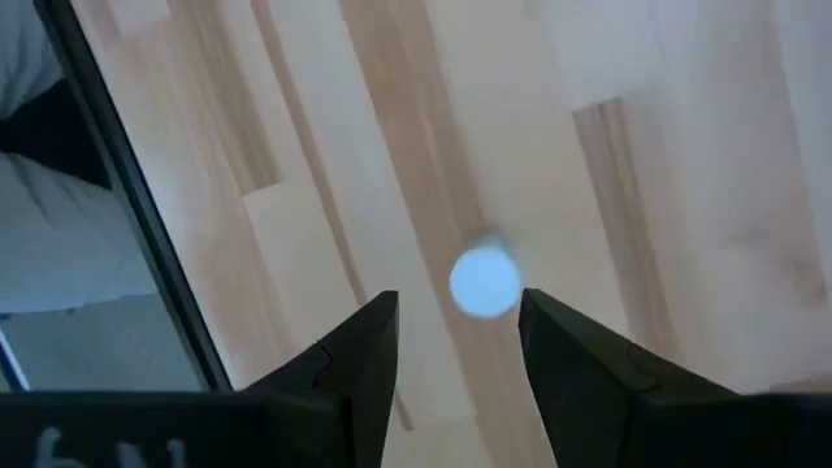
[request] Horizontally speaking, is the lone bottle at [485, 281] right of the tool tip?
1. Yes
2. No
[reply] 1
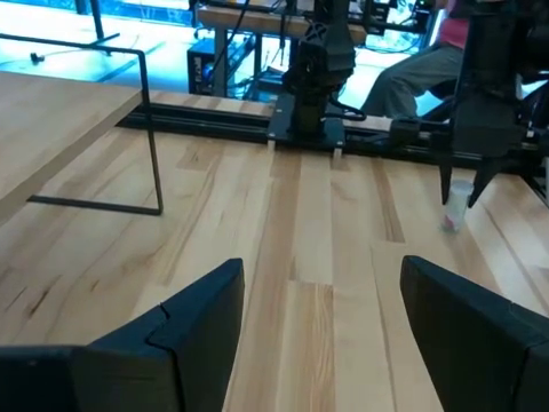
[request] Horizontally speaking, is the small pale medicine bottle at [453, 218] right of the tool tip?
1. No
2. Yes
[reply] 2
